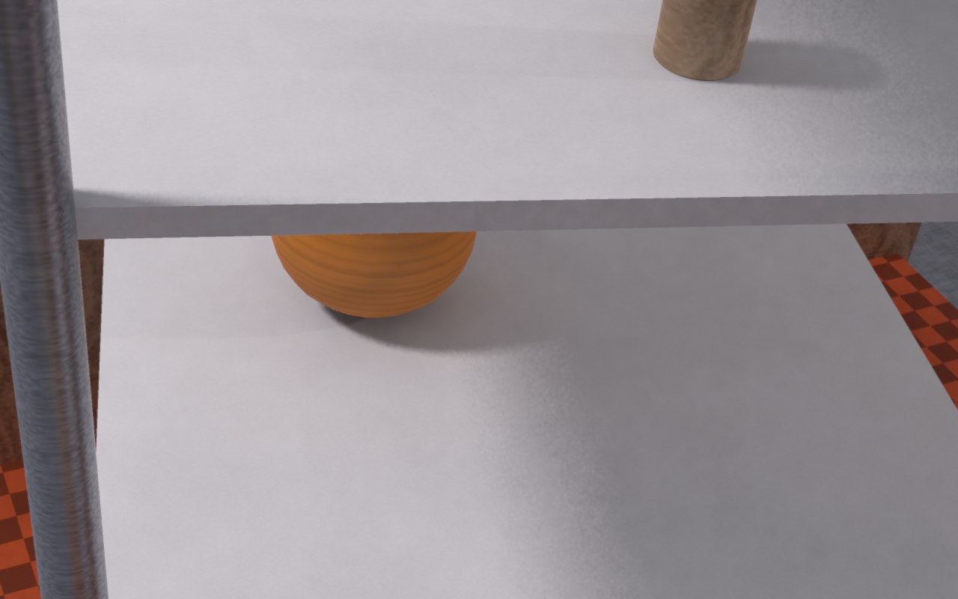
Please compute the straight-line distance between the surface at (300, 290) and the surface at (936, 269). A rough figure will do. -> I get 205 cm.
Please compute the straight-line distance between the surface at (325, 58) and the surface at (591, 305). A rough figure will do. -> I get 18 cm.
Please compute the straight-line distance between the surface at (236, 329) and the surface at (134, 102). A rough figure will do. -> I get 16 cm.
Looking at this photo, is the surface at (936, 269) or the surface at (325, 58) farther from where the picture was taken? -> My answer is the surface at (936, 269).
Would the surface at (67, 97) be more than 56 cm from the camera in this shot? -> Nope
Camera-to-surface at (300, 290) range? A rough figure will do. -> It's about 45 cm away.
